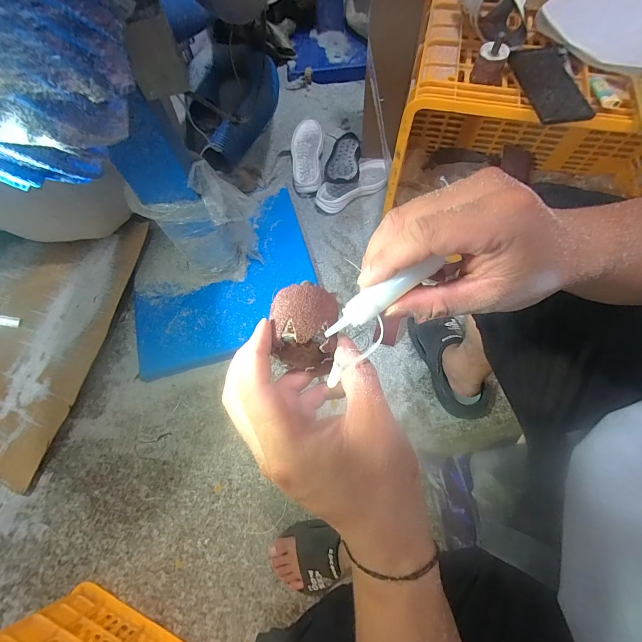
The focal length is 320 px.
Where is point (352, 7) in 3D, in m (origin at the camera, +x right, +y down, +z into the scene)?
(0.123, -1.205, 1.226)

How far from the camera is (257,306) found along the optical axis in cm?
85.0

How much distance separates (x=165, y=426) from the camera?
79.1cm

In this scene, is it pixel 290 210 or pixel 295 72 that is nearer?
pixel 290 210

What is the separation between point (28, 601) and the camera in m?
0.671

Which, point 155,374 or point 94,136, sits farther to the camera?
point 155,374

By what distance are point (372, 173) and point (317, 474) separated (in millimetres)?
1064

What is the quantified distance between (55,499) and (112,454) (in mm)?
148

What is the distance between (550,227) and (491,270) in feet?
0.103

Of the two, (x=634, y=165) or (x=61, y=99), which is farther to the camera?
(x=634, y=165)

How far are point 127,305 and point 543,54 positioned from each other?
1.073 metres

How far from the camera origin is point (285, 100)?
121.0 centimetres

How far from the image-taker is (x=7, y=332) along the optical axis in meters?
0.891

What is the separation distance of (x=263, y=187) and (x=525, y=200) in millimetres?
1012

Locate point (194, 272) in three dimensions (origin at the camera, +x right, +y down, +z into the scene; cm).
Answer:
(-35.9, -13.8, 90.3)

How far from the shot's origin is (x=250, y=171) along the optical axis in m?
1.066

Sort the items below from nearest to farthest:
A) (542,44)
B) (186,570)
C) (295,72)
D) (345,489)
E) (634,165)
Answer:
1. (345,489)
2. (542,44)
3. (186,570)
4. (634,165)
5. (295,72)

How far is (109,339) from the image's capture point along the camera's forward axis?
877mm

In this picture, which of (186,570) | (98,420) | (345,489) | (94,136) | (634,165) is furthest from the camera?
(634,165)

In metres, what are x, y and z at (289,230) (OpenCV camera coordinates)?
(-0.093, -0.271, 0.957)

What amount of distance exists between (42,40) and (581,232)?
0.986 feet

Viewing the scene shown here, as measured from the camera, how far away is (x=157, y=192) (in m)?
0.599

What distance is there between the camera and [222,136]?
3.329 ft
